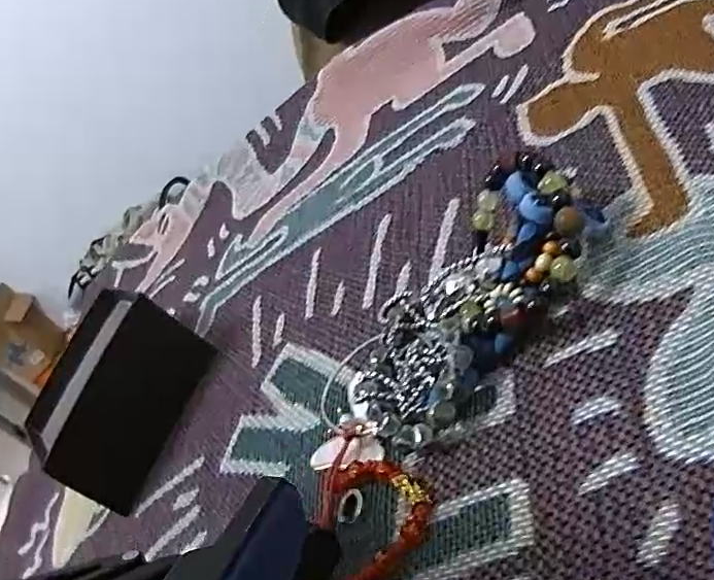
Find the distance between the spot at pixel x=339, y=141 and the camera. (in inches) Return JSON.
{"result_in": 17.7}

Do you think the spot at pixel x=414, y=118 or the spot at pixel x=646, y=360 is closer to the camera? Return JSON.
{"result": "spot at pixel x=646, y=360"}

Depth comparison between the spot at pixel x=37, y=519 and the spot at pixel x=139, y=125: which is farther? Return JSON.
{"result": "spot at pixel x=139, y=125"}

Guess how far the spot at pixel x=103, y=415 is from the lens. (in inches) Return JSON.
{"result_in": 13.0}

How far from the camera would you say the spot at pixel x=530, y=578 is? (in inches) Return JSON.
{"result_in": 6.0}

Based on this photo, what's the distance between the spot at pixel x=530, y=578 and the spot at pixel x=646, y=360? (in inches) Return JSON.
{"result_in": 2.8}

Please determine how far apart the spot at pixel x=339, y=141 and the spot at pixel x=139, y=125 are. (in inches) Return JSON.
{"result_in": 66.7}

